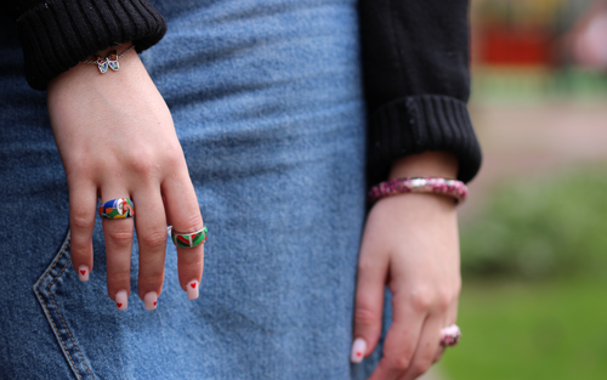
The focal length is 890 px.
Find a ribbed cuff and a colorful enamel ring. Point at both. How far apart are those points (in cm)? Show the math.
Ribbed cuff: at (421, 134), depth ≈ 65.5 cm
Colorful enamel ring: at (188, 238), depth ≈ 52.4 cm
Offset across the image ≈ 17.0 cm
Depth offset = 65.5 - 52.4 = 13.1 cm
Total distance = √(offset across the image² + depth offset²) = √(17.0² + 13.1²) = 21.5 cm
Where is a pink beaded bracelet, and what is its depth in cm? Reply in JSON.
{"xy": [420, 187], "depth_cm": 66.2}
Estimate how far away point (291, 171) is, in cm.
63.5
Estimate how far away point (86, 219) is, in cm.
50.1
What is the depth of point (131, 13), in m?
0.51
